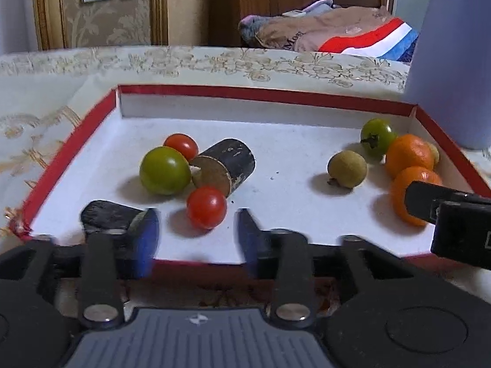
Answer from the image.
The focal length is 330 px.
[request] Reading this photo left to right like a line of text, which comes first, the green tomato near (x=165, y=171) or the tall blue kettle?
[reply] the green tomato
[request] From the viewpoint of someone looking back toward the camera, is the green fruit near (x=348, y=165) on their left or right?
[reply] left
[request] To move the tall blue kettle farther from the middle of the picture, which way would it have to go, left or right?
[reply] right
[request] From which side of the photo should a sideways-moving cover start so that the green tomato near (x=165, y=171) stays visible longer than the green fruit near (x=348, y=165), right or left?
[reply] right
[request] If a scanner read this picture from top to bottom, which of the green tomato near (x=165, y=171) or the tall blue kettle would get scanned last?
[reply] the green tomato
